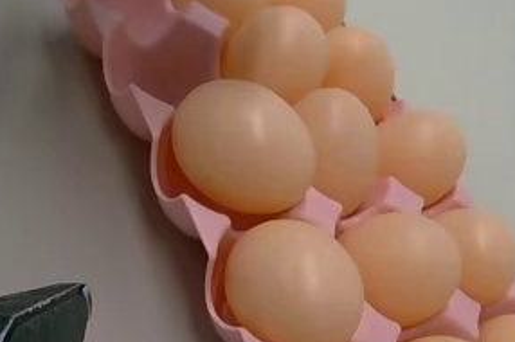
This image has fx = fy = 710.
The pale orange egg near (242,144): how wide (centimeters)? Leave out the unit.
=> 5
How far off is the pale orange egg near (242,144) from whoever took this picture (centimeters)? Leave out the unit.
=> 22
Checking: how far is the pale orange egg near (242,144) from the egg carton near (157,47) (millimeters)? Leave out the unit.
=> 66
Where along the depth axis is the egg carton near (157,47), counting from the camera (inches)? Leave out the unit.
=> 10
